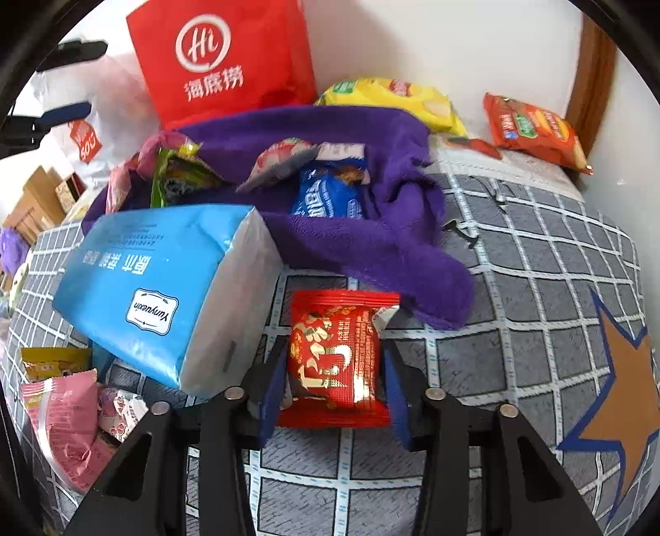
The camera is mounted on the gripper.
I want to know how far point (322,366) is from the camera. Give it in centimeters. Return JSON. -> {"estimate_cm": 9.9}
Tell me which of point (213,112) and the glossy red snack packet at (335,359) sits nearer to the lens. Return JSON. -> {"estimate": "glossy red snack packet at (335,359)"}
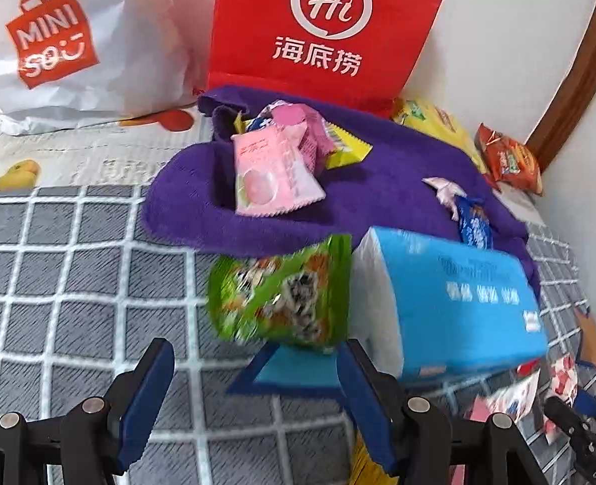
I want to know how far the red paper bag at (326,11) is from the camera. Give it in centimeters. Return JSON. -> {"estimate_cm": 24.6}
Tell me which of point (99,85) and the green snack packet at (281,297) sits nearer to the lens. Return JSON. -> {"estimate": "green snack packet at (281,297)"}
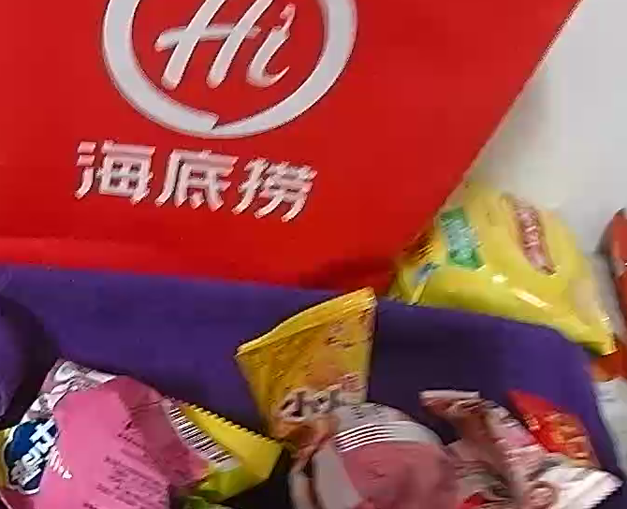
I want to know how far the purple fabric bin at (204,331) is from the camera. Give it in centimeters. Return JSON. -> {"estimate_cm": 26.3}
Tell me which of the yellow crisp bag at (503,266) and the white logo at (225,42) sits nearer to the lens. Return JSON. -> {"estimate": "white logo"}
